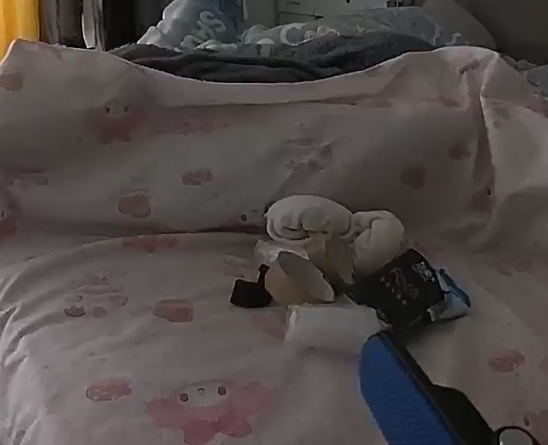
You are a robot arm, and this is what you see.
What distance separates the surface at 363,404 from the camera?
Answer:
29.1 centimetres
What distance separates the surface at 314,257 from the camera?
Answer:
39.6 centimetres
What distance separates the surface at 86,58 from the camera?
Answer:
47.2 centimetres
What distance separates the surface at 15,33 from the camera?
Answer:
176.6 centimetres
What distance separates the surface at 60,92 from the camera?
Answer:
45.4 centimetres
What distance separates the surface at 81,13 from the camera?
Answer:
179.9 centimetres
